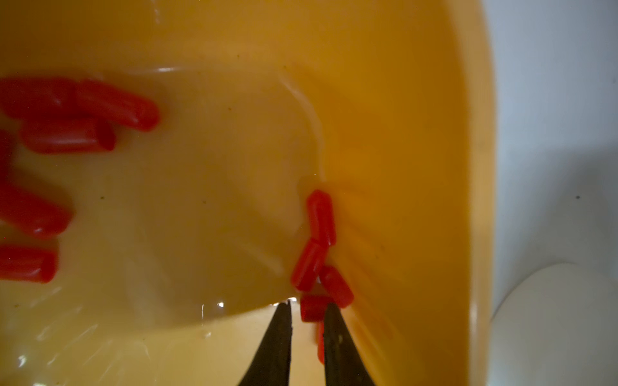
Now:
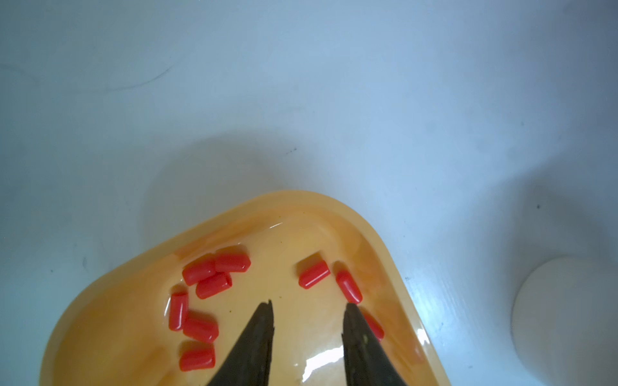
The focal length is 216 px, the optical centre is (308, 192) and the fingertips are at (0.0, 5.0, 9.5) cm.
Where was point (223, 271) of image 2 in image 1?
[96, 113]
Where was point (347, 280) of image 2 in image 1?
[321, 206]
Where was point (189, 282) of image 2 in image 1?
[10, 110]
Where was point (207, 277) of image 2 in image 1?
[54, 112]
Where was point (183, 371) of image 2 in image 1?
out of view
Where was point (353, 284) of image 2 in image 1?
[329, 215]
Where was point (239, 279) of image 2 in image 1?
[133, 145]
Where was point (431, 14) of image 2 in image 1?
out of view
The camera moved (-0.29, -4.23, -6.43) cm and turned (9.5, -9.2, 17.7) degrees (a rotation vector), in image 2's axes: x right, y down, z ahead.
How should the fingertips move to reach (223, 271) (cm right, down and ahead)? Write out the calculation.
Same point in image 1: (96, 113)
Lens distortion: small
Corrected for the turn = (96, 113) rotated by (-9.5, 9.2, -17.7) degrees = (152, 211)
Disparity in x = 152 - 223 = -71 px
Pixels from centre = 152 - 308 = -156 px
Depth = (focal length * move right - pixels from centre * move ahead) / disparity = (216 * (-0.29) - (-156) * (-6.43)) / (-71) = (-62.64 - 1003.08) / (-71) = -1065.72 / (-71) = 15.0 cm
Right of the camera ≈ -5.8 cm
Down from the camera ≈ 5.1 cm
Offset = (right, down, depth) - fingertips = (-5.8, 5.1, 15.0) - (0.0, 5.0, 9.5) = (-5.8, 0.1, 5.5) cm
Is that point where the fingertips would close? no
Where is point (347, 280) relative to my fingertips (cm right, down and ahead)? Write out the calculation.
Same point in image 1: (321, 206)
Lens distortion: small, but non-square pixels can throw off triangulation
Estimated depth ≈ 15.7 cm
Right of the camera ≈ 2.9 cm
Down from the camera ≈ 6.0 cm
Offset = (right, down, depth) - fingertips = (2.9, 6.0, 15.7) - (0.0, 5.0, 9.5) = (2.9, 1.0, 6.2) cm
Is that point where the fingertips would close? no
